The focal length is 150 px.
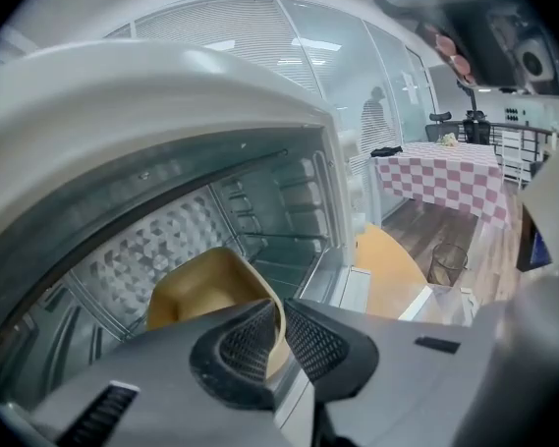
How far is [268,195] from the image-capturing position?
0.779 ft

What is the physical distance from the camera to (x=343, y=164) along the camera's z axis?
16.7 cm

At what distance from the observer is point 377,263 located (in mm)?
248

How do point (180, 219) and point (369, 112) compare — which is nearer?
point (180, 219)

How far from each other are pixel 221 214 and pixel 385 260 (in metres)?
0.351

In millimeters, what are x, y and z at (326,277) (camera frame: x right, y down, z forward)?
(81, 93, 240)

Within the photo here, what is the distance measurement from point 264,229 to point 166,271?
0.651ft

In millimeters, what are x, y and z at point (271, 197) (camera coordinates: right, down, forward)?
(-13, -41, 237)

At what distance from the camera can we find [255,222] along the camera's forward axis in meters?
0.292

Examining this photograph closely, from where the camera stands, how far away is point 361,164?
1.151 metres

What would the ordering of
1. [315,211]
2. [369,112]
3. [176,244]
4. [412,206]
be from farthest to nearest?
[412,206] > [369,112] > [176,244] > [315,211]

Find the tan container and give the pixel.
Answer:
(204, 284)

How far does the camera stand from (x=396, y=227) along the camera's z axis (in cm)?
130.6

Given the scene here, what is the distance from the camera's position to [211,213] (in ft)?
0.962

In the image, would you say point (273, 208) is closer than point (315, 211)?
No

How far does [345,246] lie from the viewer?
8.42 inches

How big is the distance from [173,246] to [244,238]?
0.500 ft

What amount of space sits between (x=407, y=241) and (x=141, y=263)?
1660mm
